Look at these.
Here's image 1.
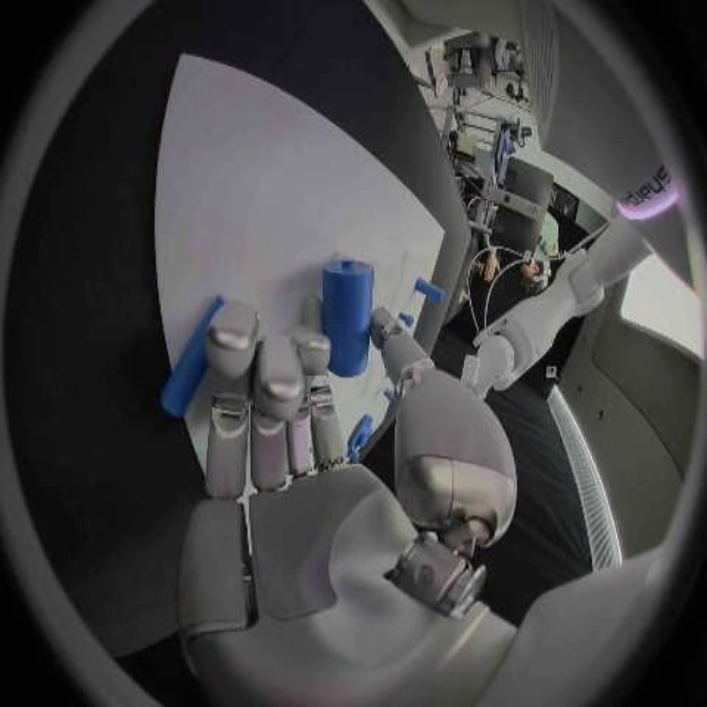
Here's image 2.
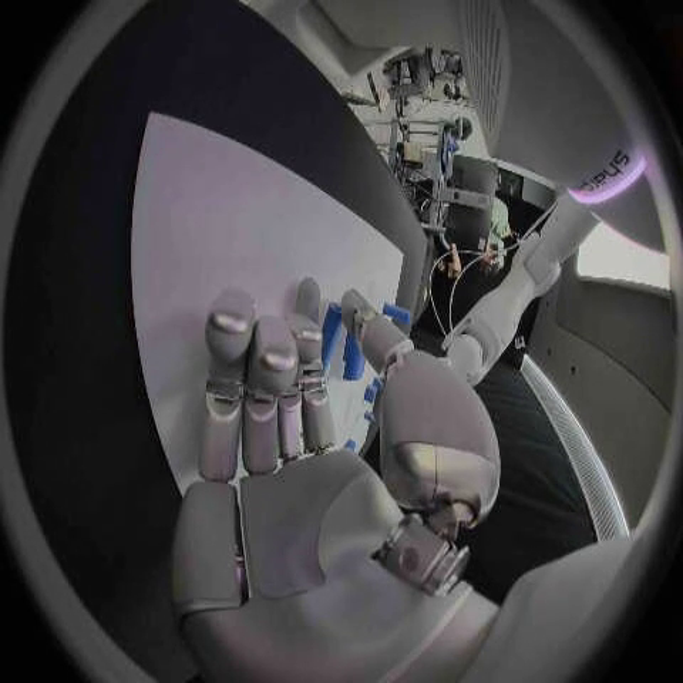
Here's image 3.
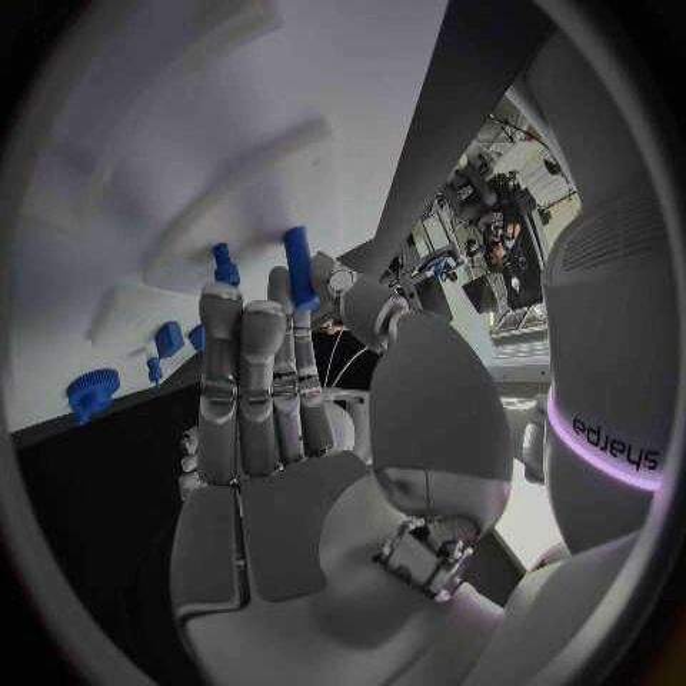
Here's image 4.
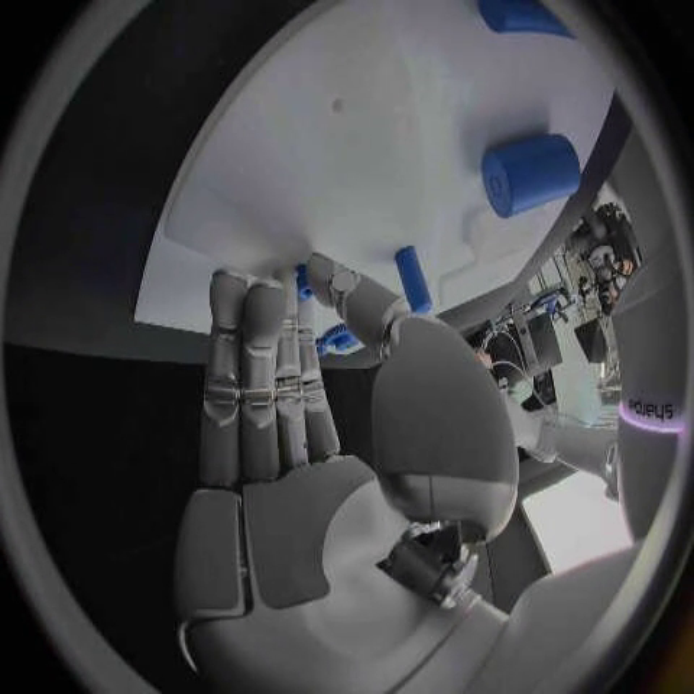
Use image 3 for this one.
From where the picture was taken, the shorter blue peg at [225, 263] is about 85 mm away.
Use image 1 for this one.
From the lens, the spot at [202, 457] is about 106 mm away.
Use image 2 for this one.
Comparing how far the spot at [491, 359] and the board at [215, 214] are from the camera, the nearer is the board at [215, 214].
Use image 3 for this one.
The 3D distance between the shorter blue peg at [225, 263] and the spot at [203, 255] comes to 16 mm.
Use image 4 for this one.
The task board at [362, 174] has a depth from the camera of 81 mm.
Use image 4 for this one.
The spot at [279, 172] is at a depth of 71 mm.
